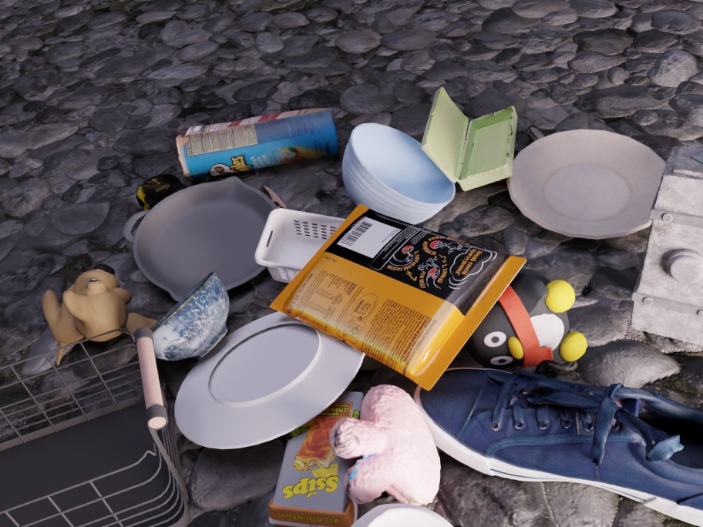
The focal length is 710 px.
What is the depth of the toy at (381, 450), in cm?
60.9
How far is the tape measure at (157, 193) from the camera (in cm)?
100.9
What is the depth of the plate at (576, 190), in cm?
86.2
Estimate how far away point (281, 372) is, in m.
0.71
